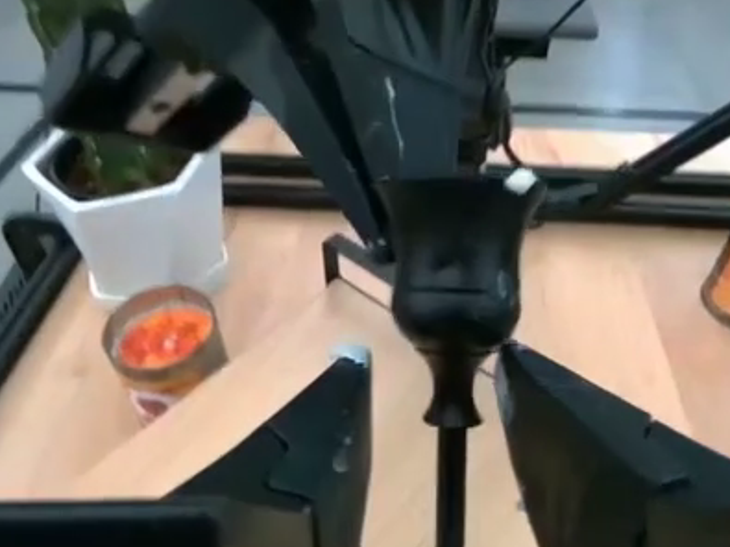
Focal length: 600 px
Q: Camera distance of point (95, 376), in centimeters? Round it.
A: About 48 cm.
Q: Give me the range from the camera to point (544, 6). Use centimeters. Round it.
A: Approximately 84 cm.
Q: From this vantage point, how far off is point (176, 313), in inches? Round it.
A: Roughly 17 in from the viewpoint.
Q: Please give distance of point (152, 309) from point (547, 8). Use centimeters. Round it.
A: They're about 71 cm apart.
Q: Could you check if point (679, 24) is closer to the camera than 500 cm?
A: yes
